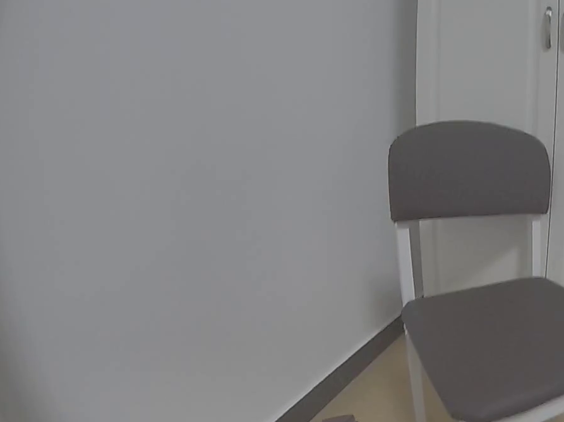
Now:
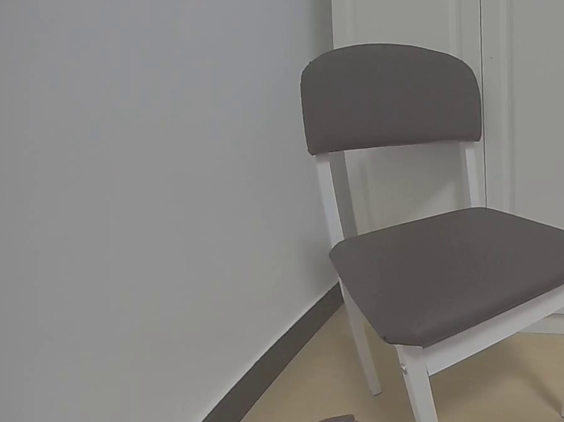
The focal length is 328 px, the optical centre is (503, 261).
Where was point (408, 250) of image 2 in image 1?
[474, 322]
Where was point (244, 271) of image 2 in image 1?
[315, 304]
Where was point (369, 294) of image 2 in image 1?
[439, 368]
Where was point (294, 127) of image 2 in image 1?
[372, 174]
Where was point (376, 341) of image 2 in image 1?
[426, 380]
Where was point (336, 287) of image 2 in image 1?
[397, 326]
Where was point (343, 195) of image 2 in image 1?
[413, 243]
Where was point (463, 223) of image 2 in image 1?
[524, 295]
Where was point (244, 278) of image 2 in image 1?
[314, 310]
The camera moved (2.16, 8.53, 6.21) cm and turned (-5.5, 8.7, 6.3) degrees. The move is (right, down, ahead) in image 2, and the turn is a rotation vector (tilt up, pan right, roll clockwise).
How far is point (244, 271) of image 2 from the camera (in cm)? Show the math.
Match in image 1: (315, 304)
Lens distortion: too large to triangulate
Depth ≈ 72.6 cm
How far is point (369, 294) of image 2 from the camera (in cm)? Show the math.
Match in image 1: (439, 368)
Lens distortion: too large to triangulate
Depth ≈ 40.2 cm
